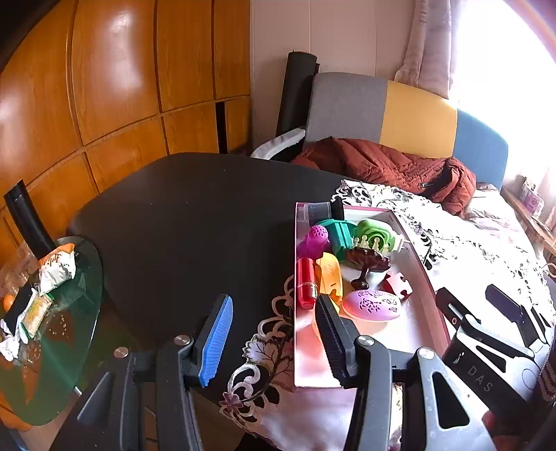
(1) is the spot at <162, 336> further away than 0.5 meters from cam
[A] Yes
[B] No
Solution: B
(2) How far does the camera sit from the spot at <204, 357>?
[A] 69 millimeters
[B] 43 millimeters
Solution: A
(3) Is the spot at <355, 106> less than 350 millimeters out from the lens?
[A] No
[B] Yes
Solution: A
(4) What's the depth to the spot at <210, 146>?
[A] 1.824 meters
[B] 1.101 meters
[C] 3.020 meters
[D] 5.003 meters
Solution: B
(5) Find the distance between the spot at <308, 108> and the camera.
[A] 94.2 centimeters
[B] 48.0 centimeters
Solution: A
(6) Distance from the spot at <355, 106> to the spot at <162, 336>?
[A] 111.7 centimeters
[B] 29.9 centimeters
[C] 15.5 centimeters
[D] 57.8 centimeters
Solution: A
